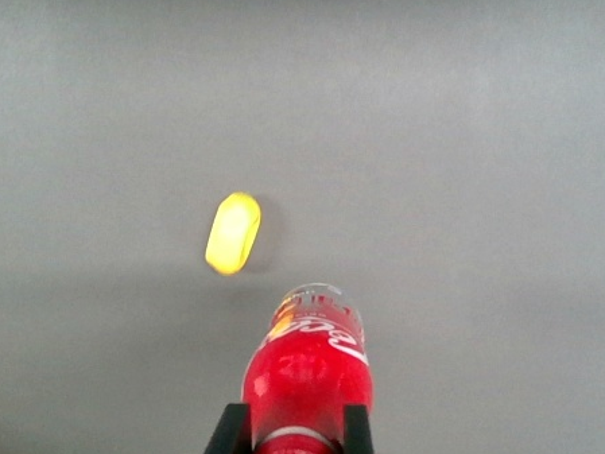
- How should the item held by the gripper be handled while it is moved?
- Grip it firmly without squeezing too hard.
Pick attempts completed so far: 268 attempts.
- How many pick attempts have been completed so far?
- A total of 268 pick attempts have been completed so far.
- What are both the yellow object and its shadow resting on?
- A plain grey surface.
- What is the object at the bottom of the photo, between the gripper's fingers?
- It is a red bottle with white lettering on it.
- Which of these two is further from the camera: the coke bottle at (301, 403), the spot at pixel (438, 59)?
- the spot at pixel (438, 59)
